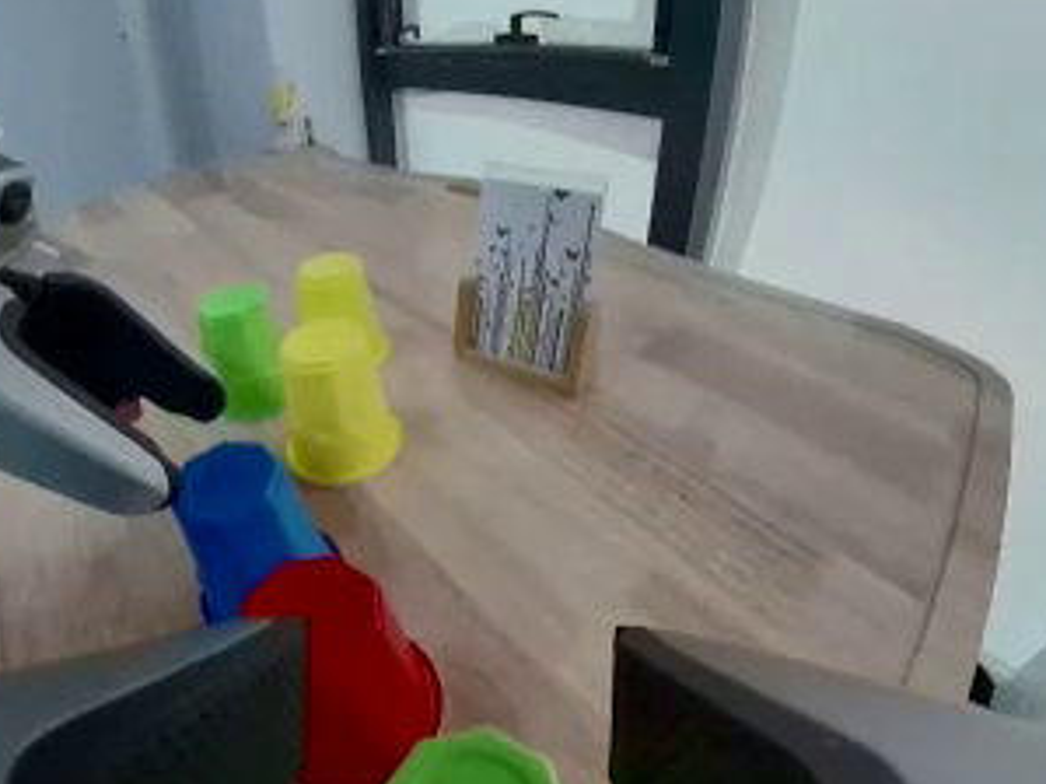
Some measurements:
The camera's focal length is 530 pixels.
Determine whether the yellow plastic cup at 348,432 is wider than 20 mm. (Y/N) Y
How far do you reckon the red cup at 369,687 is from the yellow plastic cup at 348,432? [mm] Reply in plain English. That's roughly 161 mm.
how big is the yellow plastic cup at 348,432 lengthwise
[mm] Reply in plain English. Around 94 mm long.
